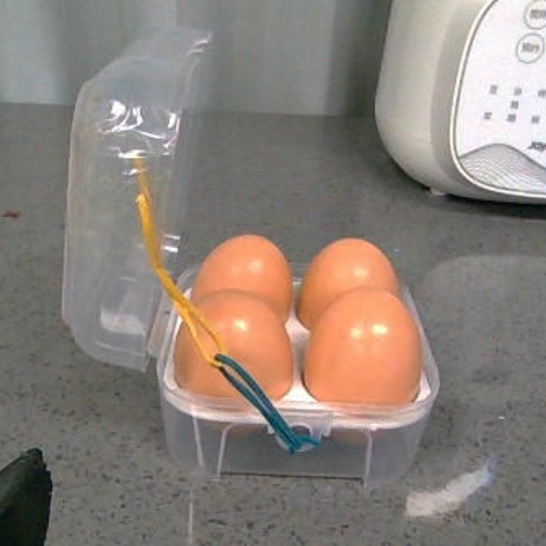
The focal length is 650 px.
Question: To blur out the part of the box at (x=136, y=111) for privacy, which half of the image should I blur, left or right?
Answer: left

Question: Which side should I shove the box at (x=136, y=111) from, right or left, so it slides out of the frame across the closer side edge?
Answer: right

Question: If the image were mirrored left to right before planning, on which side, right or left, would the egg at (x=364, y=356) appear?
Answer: left

